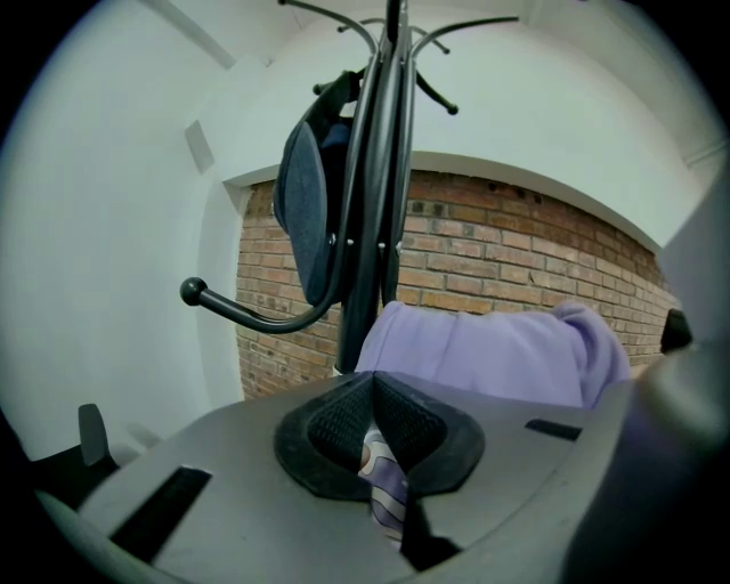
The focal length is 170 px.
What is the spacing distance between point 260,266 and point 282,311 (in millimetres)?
227

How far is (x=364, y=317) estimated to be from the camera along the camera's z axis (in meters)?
0.135

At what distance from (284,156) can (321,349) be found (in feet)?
2.023

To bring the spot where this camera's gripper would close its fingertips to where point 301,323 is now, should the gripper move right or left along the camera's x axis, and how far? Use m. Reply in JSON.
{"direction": "left", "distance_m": 0.058}

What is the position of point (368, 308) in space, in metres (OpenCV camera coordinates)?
(0.002, 0.014, 0.135)

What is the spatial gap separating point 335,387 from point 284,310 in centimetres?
65.0

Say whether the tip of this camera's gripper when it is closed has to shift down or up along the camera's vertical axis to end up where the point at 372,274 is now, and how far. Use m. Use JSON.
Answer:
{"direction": "up", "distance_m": 0.066}

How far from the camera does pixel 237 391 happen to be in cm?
74.1

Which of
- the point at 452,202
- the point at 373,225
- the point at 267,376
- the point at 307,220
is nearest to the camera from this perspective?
the point at 307,220

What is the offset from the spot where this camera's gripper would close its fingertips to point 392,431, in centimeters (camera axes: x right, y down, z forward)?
(0.7, 3.1, -2.5)

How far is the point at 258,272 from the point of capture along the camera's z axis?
0.681 m

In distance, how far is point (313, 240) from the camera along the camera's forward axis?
0.335 feet

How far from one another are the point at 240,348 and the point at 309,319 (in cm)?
90.0

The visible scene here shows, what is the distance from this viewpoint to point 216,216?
0.571 m

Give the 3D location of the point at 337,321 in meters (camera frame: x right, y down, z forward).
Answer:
(-0.106, 0.109, 0.600)

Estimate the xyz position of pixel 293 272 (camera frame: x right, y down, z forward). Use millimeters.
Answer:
(-284, -72, 635)

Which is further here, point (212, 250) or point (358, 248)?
point (212, 250)

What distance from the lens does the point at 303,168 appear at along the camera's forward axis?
0.098 meters

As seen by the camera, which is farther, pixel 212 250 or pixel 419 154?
pixel 212 250

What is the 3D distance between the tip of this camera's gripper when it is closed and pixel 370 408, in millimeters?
27

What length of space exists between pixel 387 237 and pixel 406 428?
0.417 feet

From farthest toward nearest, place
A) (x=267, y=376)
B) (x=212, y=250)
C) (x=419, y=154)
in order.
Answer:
(x=267, y=376)
(x=212, y=250)
(x=419, y=154)

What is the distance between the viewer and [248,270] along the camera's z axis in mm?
697

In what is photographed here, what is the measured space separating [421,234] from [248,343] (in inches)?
35.12

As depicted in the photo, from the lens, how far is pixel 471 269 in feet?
1.603

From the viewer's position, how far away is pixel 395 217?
0.130m

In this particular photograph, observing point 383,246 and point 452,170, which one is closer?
point 383,246
